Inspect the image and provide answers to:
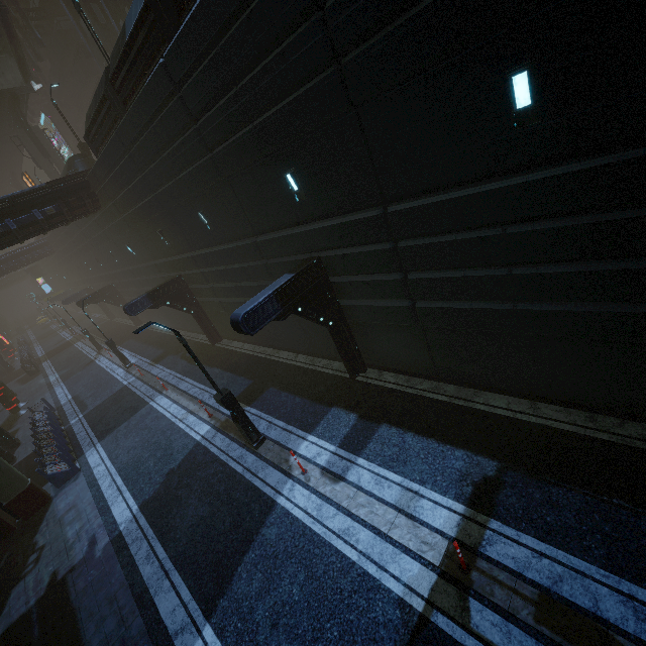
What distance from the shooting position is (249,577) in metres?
7.78

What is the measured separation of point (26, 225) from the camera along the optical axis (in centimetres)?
1825

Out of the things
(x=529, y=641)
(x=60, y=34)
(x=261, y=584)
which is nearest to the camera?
(x=529, y=641)

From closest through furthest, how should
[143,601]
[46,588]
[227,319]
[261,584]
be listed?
1. [261,584]
2. [143,601]
3. [46,588]
4. [227,319]

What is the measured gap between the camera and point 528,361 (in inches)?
328

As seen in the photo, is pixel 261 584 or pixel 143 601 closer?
pixel 261 584

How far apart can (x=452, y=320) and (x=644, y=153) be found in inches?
191

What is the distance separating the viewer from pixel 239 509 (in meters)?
9.56

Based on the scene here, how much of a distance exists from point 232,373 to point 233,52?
43.0ft

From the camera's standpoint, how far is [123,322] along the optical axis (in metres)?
38.6

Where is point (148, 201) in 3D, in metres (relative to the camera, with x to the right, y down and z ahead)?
(-8.73, -6.10, 16.20)

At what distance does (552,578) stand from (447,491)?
7.57ft

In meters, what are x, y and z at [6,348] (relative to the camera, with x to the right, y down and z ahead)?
(-44.39, 3.61, 45.31)

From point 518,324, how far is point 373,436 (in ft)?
16.8

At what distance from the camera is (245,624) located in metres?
6.99

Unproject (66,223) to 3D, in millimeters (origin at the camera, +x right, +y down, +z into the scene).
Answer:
(-16291, -6305, 20484)

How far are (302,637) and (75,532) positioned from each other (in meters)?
9.88

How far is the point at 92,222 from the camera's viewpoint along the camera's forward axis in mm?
24391

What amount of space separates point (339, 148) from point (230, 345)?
14.6 meters

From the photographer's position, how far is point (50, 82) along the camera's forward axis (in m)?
38.7

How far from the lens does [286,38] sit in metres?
7.34

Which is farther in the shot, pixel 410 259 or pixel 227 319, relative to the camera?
pixel 227 319

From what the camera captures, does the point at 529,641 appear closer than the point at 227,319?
Yes
